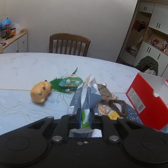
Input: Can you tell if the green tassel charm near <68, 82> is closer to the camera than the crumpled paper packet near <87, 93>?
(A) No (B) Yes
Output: A
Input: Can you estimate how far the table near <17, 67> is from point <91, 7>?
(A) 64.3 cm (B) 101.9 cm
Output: B
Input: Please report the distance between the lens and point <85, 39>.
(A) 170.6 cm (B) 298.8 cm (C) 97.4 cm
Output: C
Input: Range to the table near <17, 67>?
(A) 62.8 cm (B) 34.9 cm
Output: B
